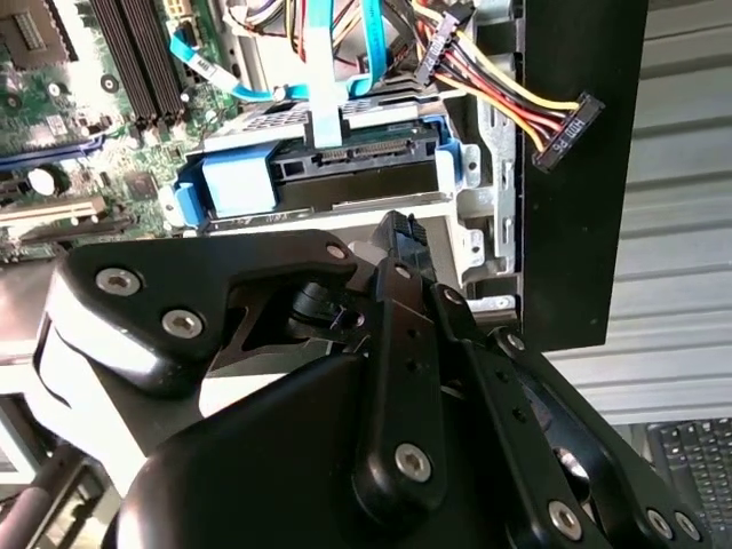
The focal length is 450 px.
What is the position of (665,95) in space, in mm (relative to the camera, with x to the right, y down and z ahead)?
(201, -118, 299)

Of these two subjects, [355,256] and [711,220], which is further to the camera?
[711,220]

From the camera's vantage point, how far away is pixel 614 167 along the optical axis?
0.499 ft

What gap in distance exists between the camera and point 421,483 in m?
0.063

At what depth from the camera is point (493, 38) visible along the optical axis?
140 mm

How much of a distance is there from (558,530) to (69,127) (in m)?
0.373

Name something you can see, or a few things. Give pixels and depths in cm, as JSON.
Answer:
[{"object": "loose connector", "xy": [567, 128], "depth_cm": 13.1}]

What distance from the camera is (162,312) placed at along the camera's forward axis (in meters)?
0.073

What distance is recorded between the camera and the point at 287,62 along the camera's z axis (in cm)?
29.8

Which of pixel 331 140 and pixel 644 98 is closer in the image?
pixel 331 140

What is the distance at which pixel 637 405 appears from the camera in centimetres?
44.4

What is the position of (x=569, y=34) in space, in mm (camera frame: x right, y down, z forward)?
(60, -70, 132)

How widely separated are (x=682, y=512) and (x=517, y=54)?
0.422ft

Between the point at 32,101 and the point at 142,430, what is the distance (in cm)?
34.3

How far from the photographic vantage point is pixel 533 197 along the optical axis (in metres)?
0.159

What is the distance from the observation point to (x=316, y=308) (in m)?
0.112

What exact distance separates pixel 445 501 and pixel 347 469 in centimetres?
1.7

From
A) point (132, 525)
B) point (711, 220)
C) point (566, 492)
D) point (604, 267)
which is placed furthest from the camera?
point (711, 220)
